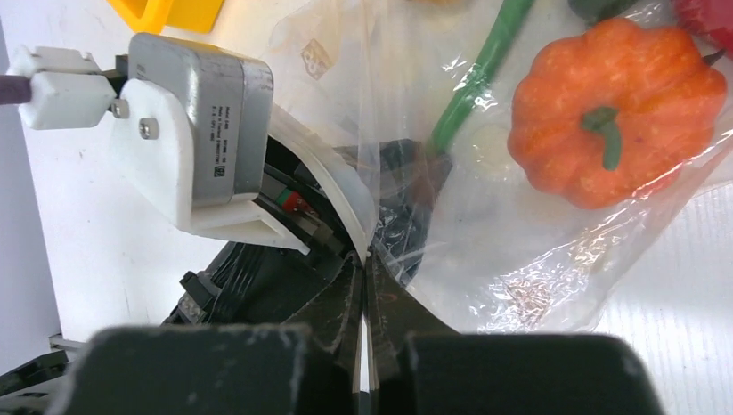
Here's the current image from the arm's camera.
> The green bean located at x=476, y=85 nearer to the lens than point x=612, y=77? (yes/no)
no
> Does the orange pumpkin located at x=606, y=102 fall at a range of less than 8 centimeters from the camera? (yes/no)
no
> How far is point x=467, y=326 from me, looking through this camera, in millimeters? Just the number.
256
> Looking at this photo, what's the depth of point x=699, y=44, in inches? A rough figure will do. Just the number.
7
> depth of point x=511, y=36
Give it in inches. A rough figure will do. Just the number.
9
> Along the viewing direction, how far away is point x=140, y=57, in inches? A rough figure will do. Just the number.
4
